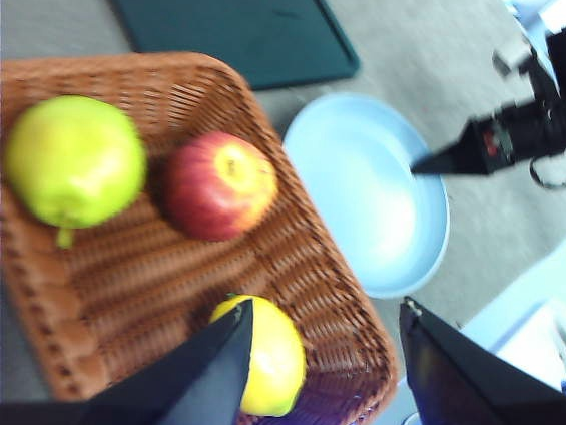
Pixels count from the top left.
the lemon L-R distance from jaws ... 1.3 inches left
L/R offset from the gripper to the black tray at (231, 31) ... 3.9 inches left
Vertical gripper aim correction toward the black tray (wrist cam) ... Up
